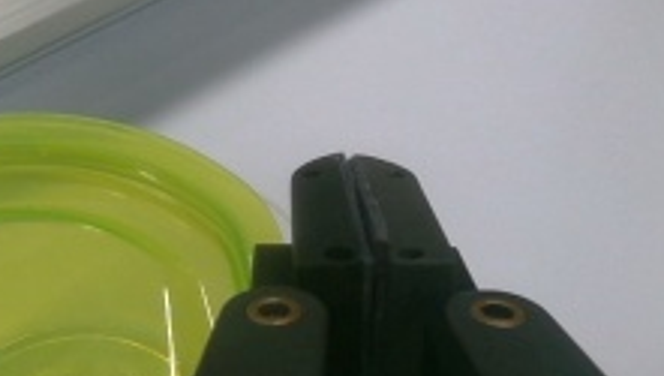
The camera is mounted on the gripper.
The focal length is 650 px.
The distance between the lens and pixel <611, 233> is 195 mm.
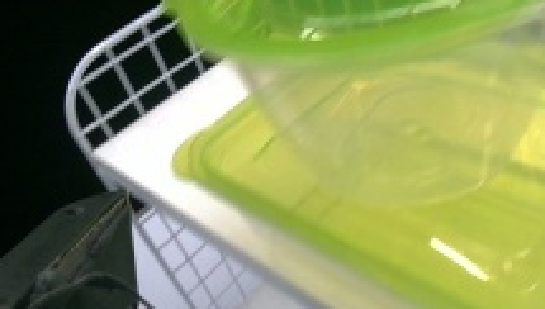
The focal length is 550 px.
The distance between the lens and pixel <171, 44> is 900 mm.
